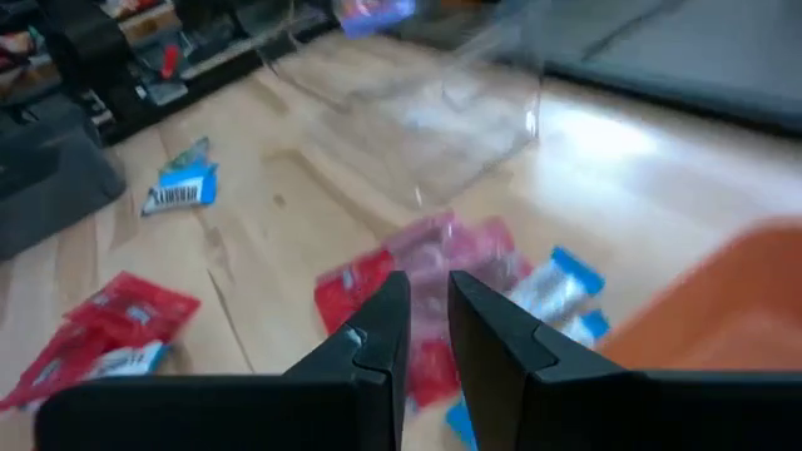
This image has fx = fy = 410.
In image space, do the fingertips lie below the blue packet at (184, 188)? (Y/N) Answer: Y.
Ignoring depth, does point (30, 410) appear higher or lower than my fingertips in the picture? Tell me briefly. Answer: In the picture, point (30, 410) appears lower than the fingertips.
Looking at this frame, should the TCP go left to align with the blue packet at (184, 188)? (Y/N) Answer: Y
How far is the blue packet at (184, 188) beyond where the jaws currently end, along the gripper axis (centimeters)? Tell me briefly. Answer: Around 27.0 cm to go.
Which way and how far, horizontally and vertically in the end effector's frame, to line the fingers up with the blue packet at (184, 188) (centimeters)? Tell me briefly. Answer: You'd move 21.2 cm to the left and 4.7 cm down.
